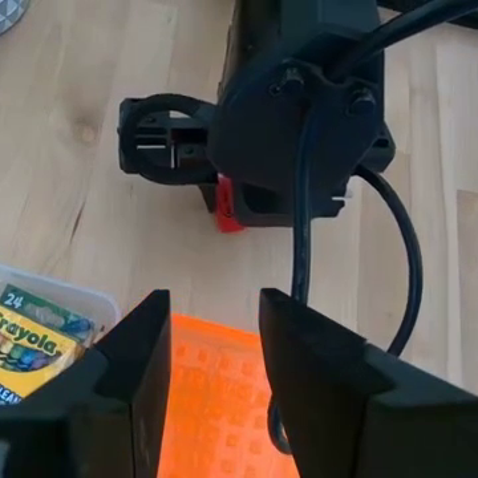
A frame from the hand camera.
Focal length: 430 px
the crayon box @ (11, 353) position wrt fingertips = 0.12 m left, 0.11 m down, 0.14 m forward.
